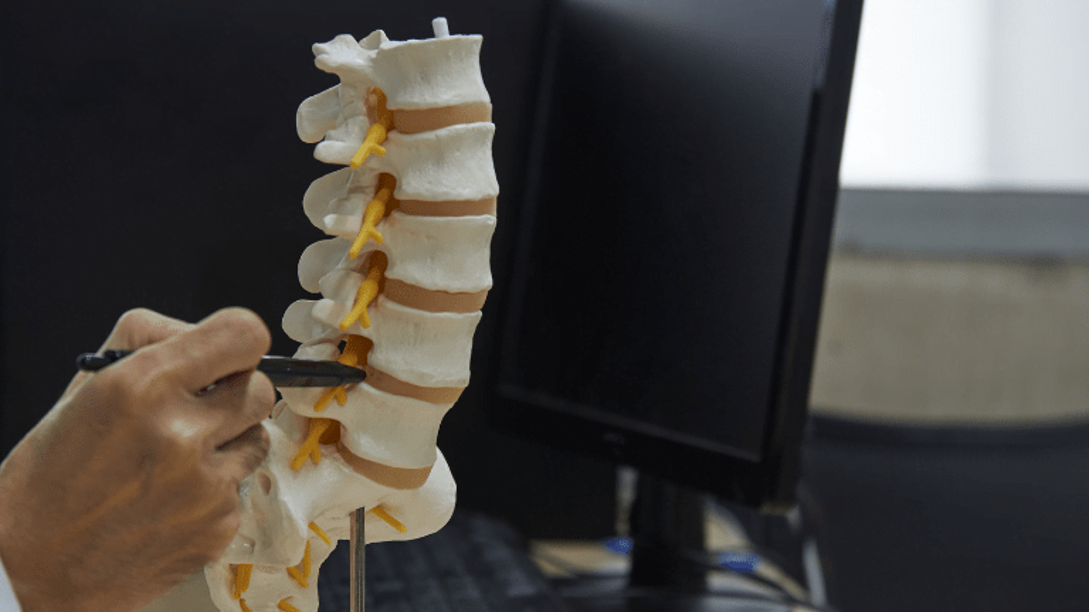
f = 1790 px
Could you estimate how far the spine model is from the camera? Report lengths in mm. Digits only.

815

Could you estimate how far the computer monitor near <682, 225> is from the camera? Report lengths in mm. Digits only.

1145

Could you estimate how far the black pen is from the camera? Report lengths in mm. Digits only.

805

